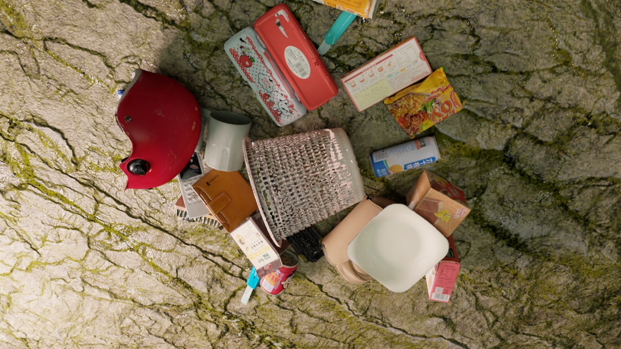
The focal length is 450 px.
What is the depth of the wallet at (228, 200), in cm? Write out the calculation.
Opposite edges: (207, 172), (246, 218)
Actual size ≈ 13.0 cm
Size in pixels = sqrt((246 - 207)^2 + (218 - 172)^2) = 60 px
Depth = focal length * actual size / size in pixels = 450 * 13.0 / 60 = 97.5 cm
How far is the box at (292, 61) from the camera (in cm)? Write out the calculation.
Opposite edges: (256, 20), (316, 108)
Actual size ≈ 20.5 cm
Size in pixels = sqrt((316 - 256)^2 + (108 - 20)^2) = 107 px
Depth = focal length * actual size / size in pixels = 450 * 20.5 / 107 = 86.2 cm
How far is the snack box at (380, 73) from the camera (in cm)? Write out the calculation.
Opposite edges: (348, 94), (424, 53)
Actual size ≈ 16.3 cm
Size in pixels = sqrt((424 - 348)^2 + (94 - 53)^2) = 86 px
Depth = focal length * actual size / size in pixels = 450 * 16.3 / 86 = 85.3 cm
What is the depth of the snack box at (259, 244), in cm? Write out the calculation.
Opposite edges: (246, 219), (279, 268)
Actual size ≈ 13.1 cm
Size in pixels = sqrt((279 - 246)^2 + (268 - 219)^2) = 59 px
Depth = focal length * actual size / size in pixels = 450 * 13.1 / 59 = 99.9 cm
